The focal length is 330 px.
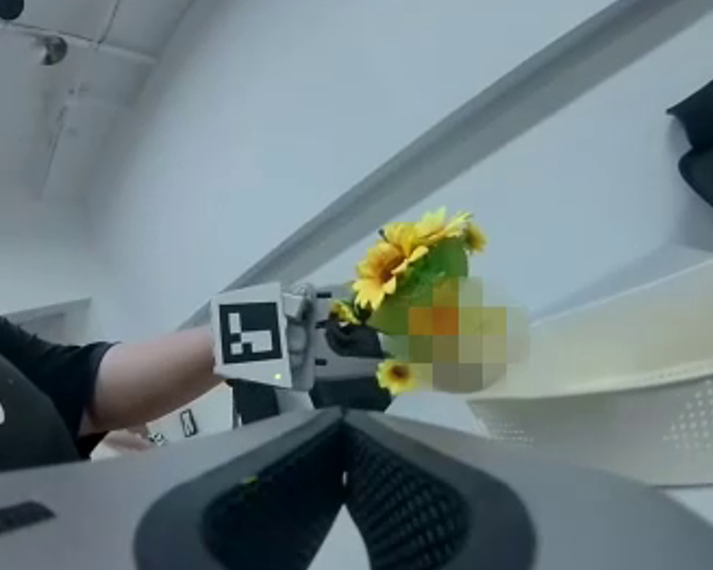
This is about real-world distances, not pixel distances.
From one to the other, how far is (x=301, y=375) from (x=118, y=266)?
260.5 centimetres

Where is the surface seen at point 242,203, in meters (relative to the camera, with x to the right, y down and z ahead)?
(-0.531, -0.373, 1.448)

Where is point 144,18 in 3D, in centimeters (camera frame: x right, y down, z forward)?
(-119.0, -144.7, 129.0)

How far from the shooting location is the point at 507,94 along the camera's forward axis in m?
0.931

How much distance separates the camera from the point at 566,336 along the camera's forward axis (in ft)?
1.614

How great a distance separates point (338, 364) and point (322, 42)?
1.278m

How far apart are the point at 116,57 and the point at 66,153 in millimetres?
920

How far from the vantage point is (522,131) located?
94.8 cm

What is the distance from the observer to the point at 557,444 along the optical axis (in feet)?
1.059

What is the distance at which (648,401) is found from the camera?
8.56 inches

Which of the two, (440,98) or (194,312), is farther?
(194,312)

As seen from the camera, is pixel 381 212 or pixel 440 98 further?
pixel 381 212

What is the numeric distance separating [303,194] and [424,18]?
793 mm

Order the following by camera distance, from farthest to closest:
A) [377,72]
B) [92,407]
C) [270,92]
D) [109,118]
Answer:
[109,118]
[270,92]
[377,72]
[92,407]

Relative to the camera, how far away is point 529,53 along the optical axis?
0.774 metres

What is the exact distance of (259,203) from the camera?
1.399 metres

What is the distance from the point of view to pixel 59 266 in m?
2.057

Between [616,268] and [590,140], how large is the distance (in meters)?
0.424

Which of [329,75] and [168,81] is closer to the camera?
[329,75]

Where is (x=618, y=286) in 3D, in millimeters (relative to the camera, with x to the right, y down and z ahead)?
(855, 20, 913)

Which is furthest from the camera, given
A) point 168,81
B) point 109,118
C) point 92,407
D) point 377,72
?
point 109,118

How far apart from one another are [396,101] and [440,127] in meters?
0.176

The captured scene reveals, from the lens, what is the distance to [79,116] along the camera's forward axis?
1630mm
